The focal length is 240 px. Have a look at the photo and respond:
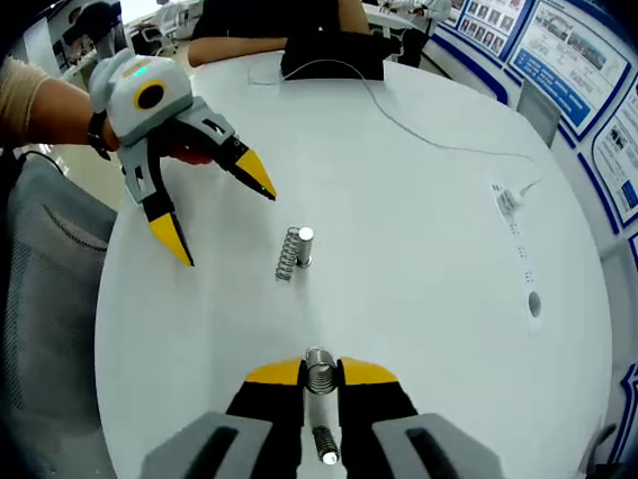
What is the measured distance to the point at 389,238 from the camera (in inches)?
10.12

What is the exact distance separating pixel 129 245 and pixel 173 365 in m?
0.151

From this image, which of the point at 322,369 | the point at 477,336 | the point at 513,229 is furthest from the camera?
the point at 513,229

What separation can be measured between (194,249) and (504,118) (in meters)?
0.879

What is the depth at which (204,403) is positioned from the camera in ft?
0.527

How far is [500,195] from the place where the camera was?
0.325m

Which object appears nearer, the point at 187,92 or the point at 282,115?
the point at 187,92

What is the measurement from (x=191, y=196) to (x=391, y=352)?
11.04 inches

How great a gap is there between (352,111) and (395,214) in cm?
21.2

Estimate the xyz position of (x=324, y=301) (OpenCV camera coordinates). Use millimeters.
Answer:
(5, 59, 219)

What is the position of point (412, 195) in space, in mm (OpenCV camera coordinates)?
(122, -59, 291)

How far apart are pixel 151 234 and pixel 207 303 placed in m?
0.114

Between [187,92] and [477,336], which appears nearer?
[187,92]

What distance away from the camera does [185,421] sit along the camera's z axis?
14.7 cm

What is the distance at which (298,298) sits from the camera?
21.7cm

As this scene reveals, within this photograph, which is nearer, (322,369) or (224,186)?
(322,369)

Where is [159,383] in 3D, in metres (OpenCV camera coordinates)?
(-0.157, 0.139, 0.159)

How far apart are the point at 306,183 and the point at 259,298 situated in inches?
5.68

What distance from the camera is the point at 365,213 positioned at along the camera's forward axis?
0.881ft

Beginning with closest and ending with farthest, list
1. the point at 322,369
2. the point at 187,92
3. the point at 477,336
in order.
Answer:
the point at 322,369 < the point at 187,92 < the point at 477,336

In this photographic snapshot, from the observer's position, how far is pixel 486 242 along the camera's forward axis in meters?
0.274

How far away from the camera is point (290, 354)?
194 mm

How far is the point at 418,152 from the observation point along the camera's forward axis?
333mm
